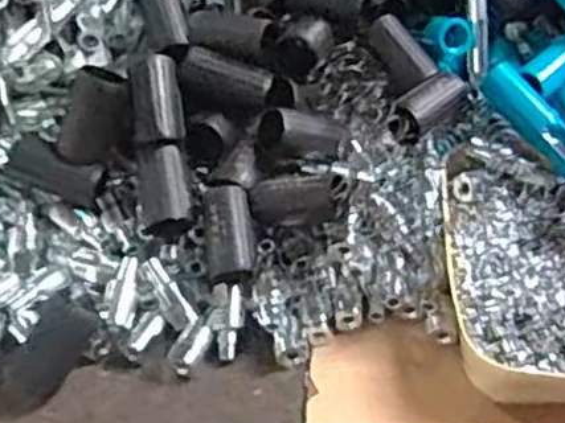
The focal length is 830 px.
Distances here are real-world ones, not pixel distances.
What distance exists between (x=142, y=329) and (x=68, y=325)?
0.056 m

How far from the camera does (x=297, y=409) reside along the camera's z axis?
541 millimetres

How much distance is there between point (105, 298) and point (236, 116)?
0.162 m

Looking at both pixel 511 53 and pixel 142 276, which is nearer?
pixel 142 276

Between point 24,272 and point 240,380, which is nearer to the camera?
point 240,380

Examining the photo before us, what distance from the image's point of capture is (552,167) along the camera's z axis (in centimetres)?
59.8

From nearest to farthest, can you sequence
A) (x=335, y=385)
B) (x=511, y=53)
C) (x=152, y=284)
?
1. (x=335, y=385)
2. (x=152, y=284)
3. (x=511, y=53)

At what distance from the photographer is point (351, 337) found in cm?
56.9

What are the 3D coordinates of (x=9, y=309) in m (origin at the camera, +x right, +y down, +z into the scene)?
(-0.186, 0.069, 0.618)

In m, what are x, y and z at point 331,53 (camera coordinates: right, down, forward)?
(0.040, -0.123, 0.650)

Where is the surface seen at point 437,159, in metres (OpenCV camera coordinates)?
(0.117, -0.039, 0.612)

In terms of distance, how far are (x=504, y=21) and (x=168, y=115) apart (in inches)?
11.25

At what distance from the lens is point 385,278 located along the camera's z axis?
0.571 m

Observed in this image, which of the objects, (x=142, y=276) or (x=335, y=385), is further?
(x=142, y=276)

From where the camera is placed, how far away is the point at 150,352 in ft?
1.924

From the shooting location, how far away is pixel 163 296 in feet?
1.970

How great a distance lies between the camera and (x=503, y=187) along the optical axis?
60.2 centimetres

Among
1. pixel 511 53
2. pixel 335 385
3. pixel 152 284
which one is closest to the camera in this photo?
pixel 335 385

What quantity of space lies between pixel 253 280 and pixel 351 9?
0.231m

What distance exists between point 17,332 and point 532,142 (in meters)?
0.393

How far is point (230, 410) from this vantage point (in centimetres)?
55.0

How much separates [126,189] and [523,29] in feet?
1.151

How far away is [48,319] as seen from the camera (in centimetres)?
61.4
